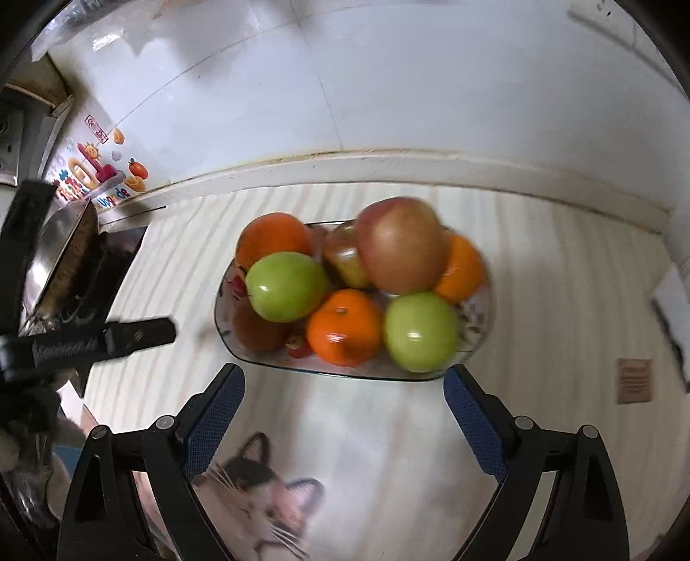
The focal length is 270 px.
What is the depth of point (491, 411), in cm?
7.5
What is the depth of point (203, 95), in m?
0.24
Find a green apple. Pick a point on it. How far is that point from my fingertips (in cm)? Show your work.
Where the fingertips would meet: pixel (345, 366), depth ~ 12.9 cm
Green apple: pixel (286, 283), depth ~ 16.7 cm
Forward = object depth - fingertip depth = 16.7 - 12.9 = 3.8 cm
Right of the fingertips ~ -3.7 cm
Down from the fingertips ~ -4.3 cm
Straight-line distance = sqrt(forward**2 + right**2 + down**2) = sqrt(3.8**2 + (-3.7)**2 + (-4.3)**2) = 6.8 cm
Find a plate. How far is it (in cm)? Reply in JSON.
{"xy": [475, 312], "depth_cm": 19.4}
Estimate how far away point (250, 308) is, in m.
0.21
